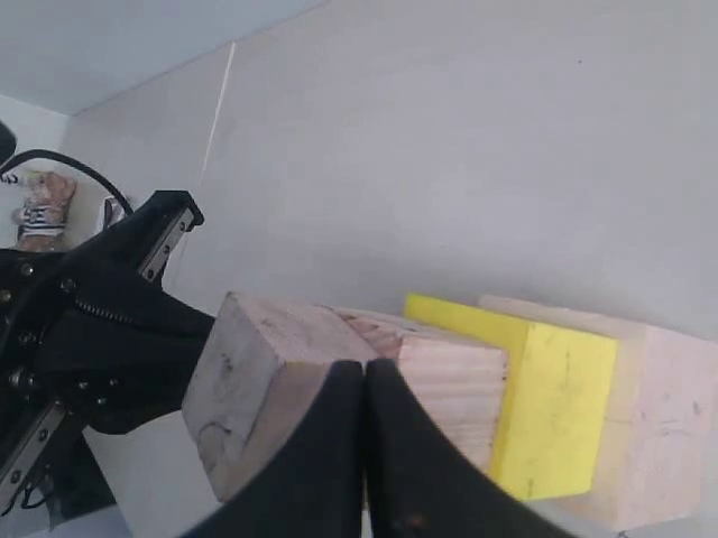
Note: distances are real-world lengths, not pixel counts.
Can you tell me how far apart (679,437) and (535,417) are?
0.09m

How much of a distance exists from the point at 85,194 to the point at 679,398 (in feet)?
4.93

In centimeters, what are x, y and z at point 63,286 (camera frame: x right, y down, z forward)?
(-11.5, 1.6, 21.9)

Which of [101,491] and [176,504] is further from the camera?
[101,491]

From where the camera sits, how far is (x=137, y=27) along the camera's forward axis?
912 millimetres

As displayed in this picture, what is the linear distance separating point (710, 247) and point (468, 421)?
18.0 centimetres

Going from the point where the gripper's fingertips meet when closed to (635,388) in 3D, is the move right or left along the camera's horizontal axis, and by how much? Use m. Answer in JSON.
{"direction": "right", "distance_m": 0.105}

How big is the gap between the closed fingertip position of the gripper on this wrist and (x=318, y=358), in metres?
0.02

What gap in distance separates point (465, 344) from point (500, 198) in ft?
0.75

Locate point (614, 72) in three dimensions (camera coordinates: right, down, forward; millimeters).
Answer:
(156, -106, 338)

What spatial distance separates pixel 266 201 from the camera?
65.7cm

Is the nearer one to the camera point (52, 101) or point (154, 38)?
point (154, 38)

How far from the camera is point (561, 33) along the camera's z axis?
0.38 meters

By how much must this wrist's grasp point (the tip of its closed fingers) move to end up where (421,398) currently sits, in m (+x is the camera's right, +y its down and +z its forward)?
(0.017, 0.011, 0.043)

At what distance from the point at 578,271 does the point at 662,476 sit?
12.6 cm

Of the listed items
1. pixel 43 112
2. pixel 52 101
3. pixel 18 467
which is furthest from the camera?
pixel 43 112

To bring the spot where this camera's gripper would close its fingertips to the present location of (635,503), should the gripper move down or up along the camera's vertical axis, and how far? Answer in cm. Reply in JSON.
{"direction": "down", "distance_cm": 6.6}

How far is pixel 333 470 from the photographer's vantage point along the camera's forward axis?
7.6 centimetres

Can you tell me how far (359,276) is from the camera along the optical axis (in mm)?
487

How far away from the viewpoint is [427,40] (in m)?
0.48

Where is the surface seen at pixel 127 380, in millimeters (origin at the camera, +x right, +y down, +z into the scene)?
(-82, 48, 199)

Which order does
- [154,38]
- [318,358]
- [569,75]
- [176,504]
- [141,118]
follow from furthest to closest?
1. [141,118]
2. [154,38]
3. [176,504]
4. [569,75]
5. [318,358]

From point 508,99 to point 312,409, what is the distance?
352 mm

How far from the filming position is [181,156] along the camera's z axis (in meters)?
0.93

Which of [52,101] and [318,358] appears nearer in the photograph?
[318,358]

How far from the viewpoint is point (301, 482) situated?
2.87 inches

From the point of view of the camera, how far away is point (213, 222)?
2.506 feet
